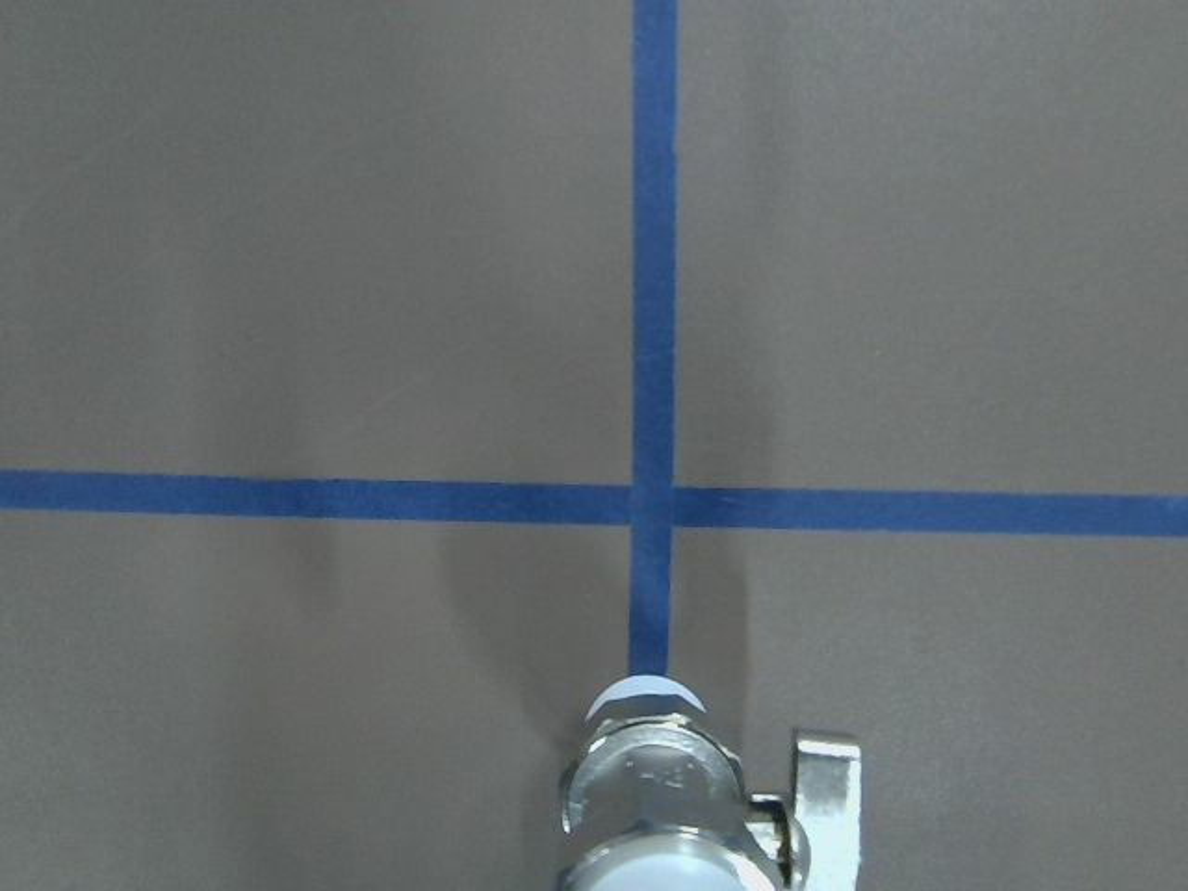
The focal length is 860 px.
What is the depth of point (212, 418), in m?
0.213
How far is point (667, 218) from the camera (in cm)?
20.1
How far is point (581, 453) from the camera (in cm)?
21.0
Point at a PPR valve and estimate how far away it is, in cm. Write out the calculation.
Position in the image: (628, 774)
Edge pixels: (563, 783), (860, 783)
Span in the image = 860 - 563 = 297 px
Actual span ~ 6.1 cm
Distance from the camera = focal length * actual span / span in the image = 860 * 6.1 / 297 = 17.7 cm
